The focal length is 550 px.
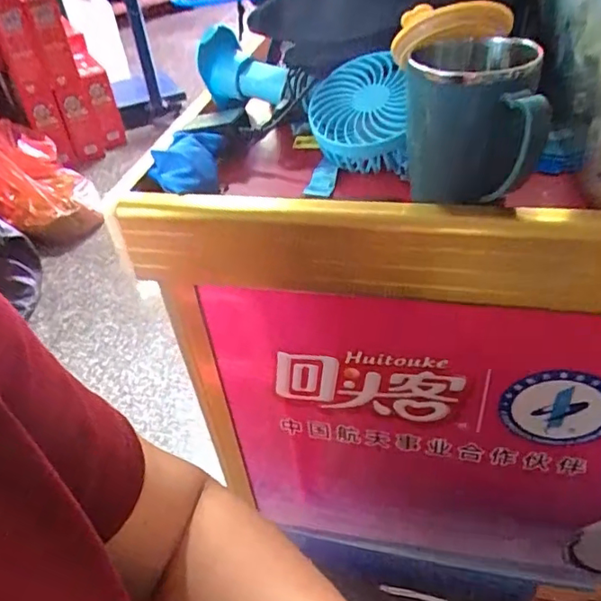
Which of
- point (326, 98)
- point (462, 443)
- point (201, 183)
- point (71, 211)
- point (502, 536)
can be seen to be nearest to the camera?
point (201, 183)

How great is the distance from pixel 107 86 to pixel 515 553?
1.726 metres

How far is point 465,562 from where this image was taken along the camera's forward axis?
2.041 ft

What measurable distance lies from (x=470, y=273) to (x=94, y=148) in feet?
5.487

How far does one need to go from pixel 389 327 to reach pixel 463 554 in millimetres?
265

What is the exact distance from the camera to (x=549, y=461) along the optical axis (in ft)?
1.587

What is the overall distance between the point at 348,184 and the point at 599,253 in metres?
0.176

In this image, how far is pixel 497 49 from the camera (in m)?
0.375

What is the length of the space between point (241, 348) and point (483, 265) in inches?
17.10

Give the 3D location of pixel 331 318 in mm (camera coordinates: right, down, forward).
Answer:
(35, 20, 620)

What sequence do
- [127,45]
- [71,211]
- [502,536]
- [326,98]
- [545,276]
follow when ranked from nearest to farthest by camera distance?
1. [545,276]
2. [326,98]
3. [502,536]
4. [71,211]
5. [127,45]

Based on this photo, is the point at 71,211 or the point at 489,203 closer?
the point at 489,203

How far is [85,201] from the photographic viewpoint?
1.522m

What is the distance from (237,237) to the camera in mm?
380

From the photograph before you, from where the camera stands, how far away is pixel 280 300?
0.630 m

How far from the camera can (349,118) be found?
42.7 cm

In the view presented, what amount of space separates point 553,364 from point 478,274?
0.362 feet

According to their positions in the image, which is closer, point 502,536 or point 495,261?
point 495,261

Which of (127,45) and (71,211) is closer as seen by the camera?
(71,211)

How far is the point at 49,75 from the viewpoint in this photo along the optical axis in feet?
5.325

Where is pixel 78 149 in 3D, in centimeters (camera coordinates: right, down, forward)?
(-70.5, -47.9, 174.7)

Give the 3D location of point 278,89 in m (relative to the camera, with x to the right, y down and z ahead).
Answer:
(-0.018, -0.173, 0.451)

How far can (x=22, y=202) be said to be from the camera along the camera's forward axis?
1.431m
